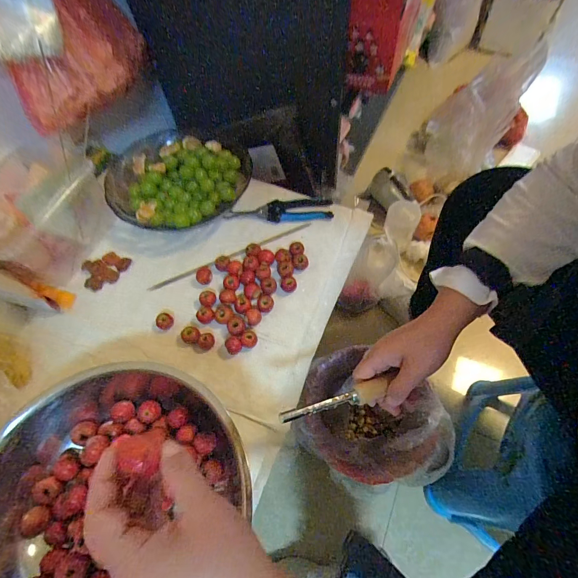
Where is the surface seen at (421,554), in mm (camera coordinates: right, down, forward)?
(241, 483, 585)

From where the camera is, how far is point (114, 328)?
0.499 m

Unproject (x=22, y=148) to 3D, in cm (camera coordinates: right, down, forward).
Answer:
(-40.5, -21.3, 51.2)

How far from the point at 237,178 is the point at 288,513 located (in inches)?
25.08

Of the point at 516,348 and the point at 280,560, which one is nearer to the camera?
the point at 516,348

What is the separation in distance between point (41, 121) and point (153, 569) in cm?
56.9

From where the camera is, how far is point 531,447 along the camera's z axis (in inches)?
16.90

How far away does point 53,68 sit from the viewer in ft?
1.494

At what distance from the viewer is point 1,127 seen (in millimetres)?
483

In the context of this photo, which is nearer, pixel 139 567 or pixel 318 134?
pixel 139 567

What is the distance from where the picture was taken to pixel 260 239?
1.901ft

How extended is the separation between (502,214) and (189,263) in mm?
447

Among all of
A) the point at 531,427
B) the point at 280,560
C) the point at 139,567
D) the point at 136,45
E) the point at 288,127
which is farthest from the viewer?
the point at 288,127

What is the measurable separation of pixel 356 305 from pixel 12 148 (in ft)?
2.310

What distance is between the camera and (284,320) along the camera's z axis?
50.2 cm

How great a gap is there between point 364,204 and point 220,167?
1.069 ft

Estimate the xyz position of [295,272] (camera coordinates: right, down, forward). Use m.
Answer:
(0.010, -0.026, 0.525)

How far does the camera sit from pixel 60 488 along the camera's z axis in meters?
0.386

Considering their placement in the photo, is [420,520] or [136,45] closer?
[136,45]

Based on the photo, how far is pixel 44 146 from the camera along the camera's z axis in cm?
51.1

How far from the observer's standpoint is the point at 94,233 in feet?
1.834

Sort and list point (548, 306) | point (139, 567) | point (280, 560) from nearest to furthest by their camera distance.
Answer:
point (139, 567) < point (548, 306) < point (280, 560)

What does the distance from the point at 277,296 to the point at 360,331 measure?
1.251 feet
